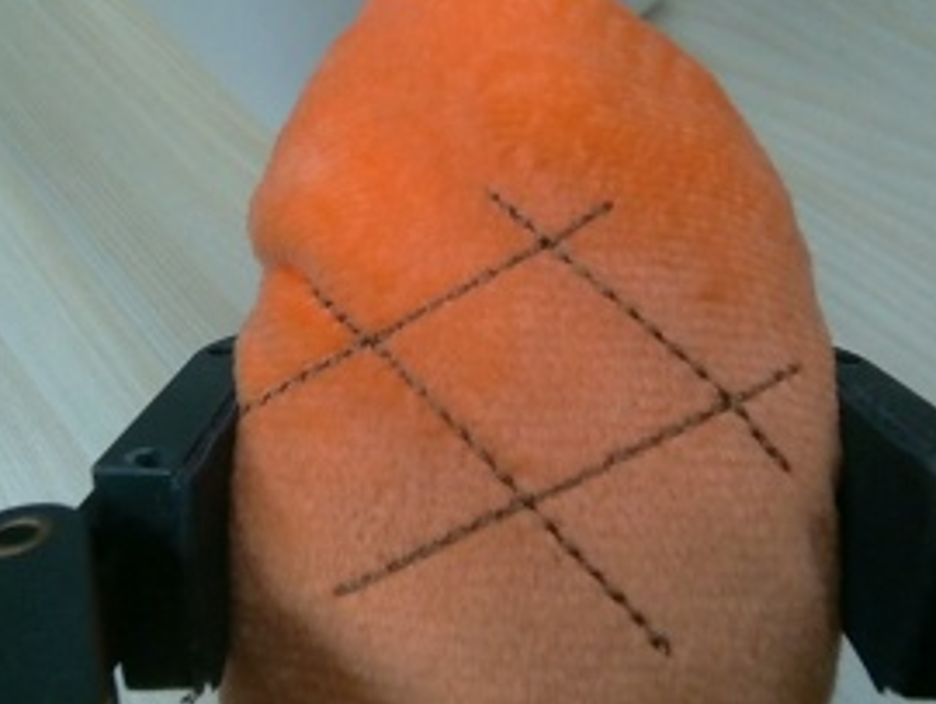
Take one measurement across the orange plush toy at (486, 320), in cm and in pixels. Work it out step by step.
Actual size ≈ 6.0 cm
Opposite edges: (250, 319), (818, 323)
Size in the image = sqrt((818 - 250)^2 + (323 - 319)^2) = 568 px
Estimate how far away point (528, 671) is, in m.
0.063
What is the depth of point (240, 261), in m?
0.237
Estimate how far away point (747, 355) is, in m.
0.072
